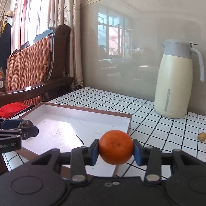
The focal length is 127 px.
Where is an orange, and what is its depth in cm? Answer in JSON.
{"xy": [116, 147], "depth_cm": 11.6}
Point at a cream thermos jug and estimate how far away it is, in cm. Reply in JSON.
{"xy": [174, 80], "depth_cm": 36.3}
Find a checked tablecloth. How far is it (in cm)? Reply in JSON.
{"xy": [153, 115], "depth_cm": 43.8}
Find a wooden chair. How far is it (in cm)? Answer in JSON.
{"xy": [34, 68], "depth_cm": 68.4}
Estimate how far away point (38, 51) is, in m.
0.652
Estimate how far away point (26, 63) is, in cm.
79.2
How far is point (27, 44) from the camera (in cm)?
87.1
